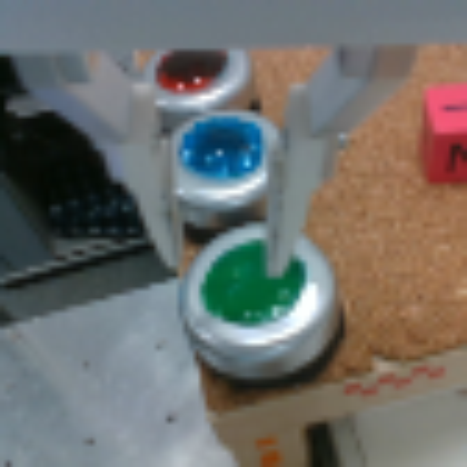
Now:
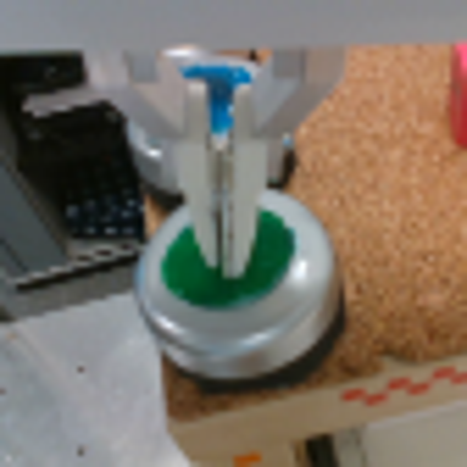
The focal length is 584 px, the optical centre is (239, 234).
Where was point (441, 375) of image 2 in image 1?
[419, 372]
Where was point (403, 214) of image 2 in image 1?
[386, 241]
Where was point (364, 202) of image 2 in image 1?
[353, 232]
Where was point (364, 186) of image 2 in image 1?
[353, 217]
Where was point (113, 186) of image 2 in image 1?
[96, 184]
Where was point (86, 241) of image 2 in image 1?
[70, 239]
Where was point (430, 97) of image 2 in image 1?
[406, 138]
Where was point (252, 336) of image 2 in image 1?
[275, 345]
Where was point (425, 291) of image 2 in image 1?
[405, 305]
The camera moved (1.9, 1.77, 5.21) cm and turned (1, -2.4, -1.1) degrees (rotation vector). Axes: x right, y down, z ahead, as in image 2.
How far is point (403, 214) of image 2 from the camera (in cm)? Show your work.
In image 1: (386, 241)
Lens distortion: small
With the camera's turn undone = (386, 241) rotated by (-1, 2.4, 1.1) degrees = (412, 254)
Disparity in y = 254 - 214 = 40 px
Pixels from centre = 254 - 234 = 20 px
Depth = (focal length * move down - pixels from centre * move ahead) / disparity = (584 * 1.77 - 20 * 5.21) / 40 = (1033.68 - 104.2) / 40 = 929.48 / 40 = 23.2 cm
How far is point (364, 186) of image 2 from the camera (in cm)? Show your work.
In image 1: (353, 217)
Lens distortion: small
With the camera's turn undone = (353, 217) rotated by (-1, 2.4, 1.1) degrees = (379, 230)
Disparity in y = 230 - 186 = 44 px
Pixels from centre = 230 - 234 = -4 px
Depth = (focal length * move down - pixels from centre * move ahead) / disparity = (584 * 1.77 - (-4) * 5.21) / 44 = (1033.68 - (-20.84)) / 44 = 1054.52 / 44 = 24.0 cm
